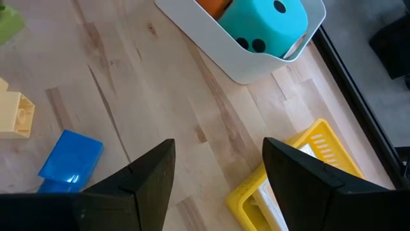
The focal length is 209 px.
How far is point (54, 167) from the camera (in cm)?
15.7
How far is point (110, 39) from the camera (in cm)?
23.5
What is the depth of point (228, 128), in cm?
25.9
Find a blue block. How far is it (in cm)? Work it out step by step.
Pixel: (70, 160)
Edges: (49, 155), (89, 178)
Span in pixels = sqrt((89 - 49)**2 + (178 - 155)**2) = 46 px
Physical span ~ 3.4 cm
Distance from the camera = focal length * physical span / span in pixels = 209 * 3.4 / 46 = 15.4 cm
